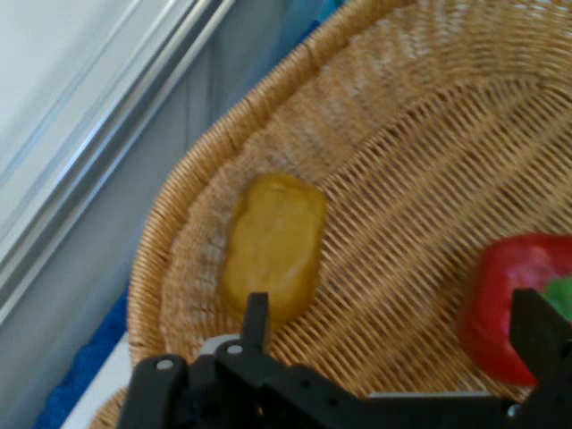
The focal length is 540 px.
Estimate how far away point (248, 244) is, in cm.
29.4
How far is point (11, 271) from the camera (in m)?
0.444
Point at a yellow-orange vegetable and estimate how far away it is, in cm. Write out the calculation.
Location: (274, 236)
Edges: (228, 241), (319, 257)
Span in the image = sqrt((319 - 228)^2 + (257 - 241)^2) = 92 px
True span ≈ 5.1 cm
Depth = focal length * true span / span in the image = 540 * 5.1 / 92 = 29.9 cm
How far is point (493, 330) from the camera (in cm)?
25.9
